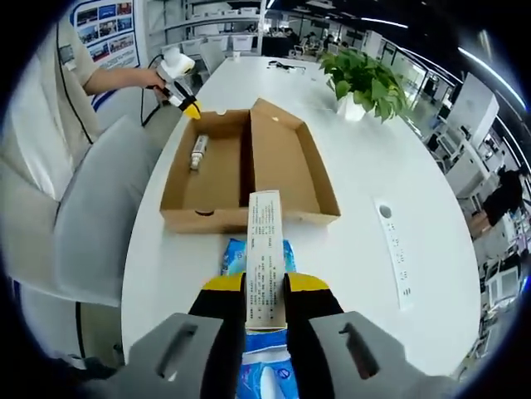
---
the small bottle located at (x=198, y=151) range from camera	391 mm.
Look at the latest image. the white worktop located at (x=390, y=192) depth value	408 mm.
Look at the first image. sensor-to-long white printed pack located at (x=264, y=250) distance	126 mm.
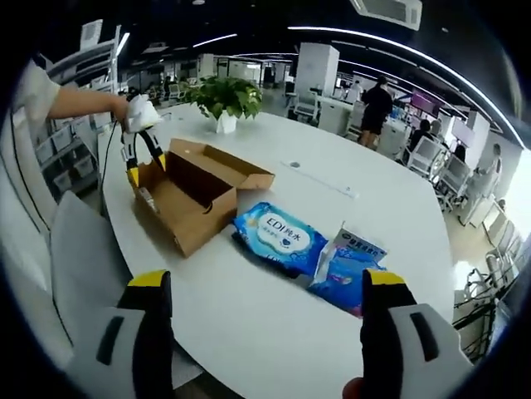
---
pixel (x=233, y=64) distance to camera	4911 mm.
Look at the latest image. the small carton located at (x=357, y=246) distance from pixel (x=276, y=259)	169 mm.
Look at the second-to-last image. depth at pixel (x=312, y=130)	532 mm.
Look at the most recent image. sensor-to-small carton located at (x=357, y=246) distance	312 mm.
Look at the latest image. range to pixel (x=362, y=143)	2427 mm.
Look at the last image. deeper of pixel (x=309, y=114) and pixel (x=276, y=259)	Pixel (x=309, y=114).
